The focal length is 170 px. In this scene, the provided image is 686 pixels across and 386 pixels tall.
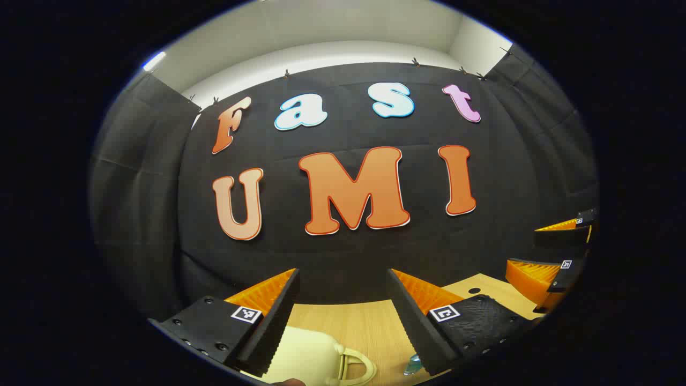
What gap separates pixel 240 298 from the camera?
0.238 feet

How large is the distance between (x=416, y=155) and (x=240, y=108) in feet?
2.60

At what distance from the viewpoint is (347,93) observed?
577 mm

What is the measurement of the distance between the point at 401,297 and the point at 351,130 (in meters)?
0.58

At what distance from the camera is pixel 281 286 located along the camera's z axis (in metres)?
0.10

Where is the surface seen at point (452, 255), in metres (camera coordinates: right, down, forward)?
(0.425, 0.264, 0.527)

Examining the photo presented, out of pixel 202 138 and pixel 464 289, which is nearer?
pixel 464 289

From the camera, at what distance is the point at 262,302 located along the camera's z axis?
2.90 inches

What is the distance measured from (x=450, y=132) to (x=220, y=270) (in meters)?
1.21

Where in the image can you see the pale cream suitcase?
[310, 356]

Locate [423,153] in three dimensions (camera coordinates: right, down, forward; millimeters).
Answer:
(280, -167, 534)

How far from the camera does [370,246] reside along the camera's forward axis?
542 millimetres

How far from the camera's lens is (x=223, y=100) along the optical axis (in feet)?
1.94

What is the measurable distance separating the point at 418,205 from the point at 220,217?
76.1 centimetres

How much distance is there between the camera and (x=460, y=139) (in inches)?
21.36

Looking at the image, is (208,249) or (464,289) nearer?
(464,289)

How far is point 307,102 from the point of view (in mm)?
585
